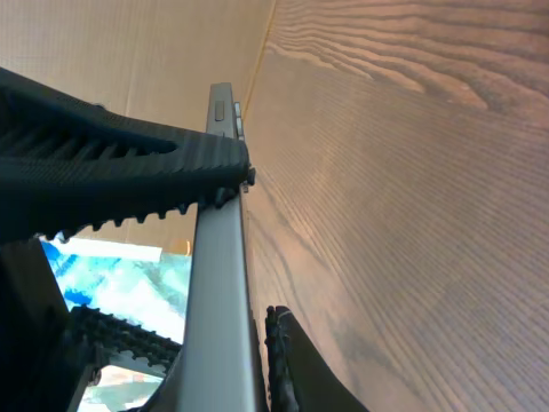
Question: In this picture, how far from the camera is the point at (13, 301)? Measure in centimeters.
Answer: 10.8 cm

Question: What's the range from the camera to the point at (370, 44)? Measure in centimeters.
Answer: 36.9 cm

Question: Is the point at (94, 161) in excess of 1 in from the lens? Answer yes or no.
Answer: yes

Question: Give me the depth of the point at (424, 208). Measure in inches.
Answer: 10.8 in

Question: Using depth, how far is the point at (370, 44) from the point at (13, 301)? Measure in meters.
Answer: 0.365 m

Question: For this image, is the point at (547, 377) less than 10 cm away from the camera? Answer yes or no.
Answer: no

